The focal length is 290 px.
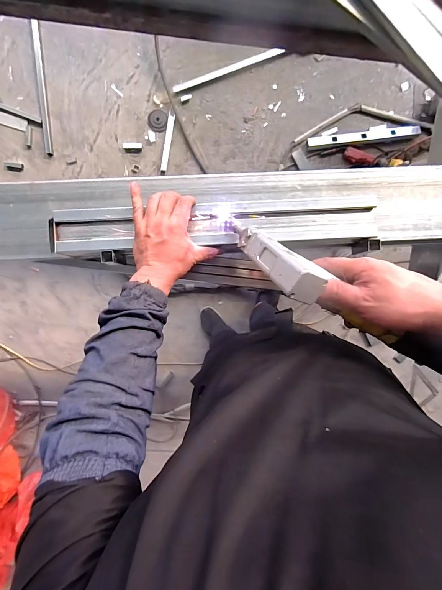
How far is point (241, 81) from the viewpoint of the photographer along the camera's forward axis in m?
1.334

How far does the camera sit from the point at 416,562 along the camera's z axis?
0.162m

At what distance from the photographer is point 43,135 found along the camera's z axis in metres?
1.268

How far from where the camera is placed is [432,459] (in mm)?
220

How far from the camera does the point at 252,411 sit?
0.285 m

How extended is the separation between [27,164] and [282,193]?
1.291 meters

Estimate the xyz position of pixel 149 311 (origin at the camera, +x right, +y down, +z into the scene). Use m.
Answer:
(-0.102, 0.024, 0.403)

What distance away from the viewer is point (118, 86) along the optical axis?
4.203 feet

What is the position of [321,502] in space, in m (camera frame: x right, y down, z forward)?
(0.070, 0.146, 0.202)

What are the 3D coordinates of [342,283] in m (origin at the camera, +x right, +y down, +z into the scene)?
(0.137, -0.013, 0.329)

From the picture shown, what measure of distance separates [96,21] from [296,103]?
0.950 m

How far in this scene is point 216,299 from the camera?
4.599 ft

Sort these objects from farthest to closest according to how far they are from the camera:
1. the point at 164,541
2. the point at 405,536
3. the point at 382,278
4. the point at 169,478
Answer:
the point at 382,278
the point at 169,478
the point at 164,541
the point at 405,536

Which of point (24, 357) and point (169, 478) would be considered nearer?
point (169, 478)

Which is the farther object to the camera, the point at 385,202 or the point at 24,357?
the point at 24,357

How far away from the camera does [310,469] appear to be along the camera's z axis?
0.227 metres

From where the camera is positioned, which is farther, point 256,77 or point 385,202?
point 256,77

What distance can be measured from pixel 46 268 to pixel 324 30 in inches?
52.31

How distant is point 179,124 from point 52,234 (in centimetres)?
108.2

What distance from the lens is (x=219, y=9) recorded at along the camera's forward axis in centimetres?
63.2

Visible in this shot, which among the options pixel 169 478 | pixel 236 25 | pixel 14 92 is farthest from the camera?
pixel 14 92

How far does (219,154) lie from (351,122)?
62.8 centimetres

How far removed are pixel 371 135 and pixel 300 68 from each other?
44.2 centimetres
